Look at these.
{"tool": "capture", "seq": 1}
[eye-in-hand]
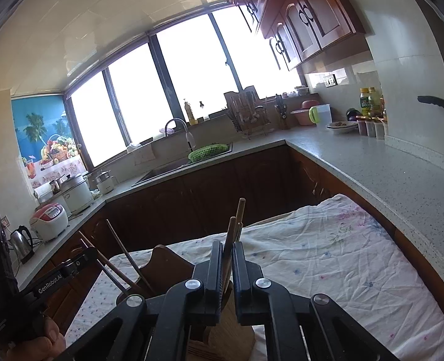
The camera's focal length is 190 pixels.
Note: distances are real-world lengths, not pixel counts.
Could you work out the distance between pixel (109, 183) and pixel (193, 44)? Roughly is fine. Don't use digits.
five feet
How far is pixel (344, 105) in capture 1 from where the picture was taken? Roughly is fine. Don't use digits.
three feet
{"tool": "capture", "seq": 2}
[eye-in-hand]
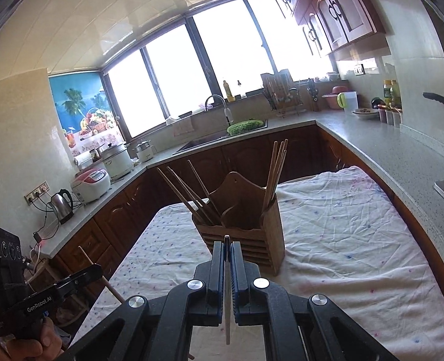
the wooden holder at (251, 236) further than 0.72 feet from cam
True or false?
true
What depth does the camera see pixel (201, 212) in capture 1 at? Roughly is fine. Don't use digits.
four feet
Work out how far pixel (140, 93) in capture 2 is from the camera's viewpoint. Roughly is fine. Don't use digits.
six feet
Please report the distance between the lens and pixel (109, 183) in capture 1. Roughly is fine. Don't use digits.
five feet
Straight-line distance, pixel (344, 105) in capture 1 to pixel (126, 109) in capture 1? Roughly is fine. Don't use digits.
six feet
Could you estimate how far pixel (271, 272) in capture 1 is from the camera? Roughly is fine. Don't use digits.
one foot
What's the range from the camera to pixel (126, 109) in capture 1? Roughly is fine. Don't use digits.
six feet
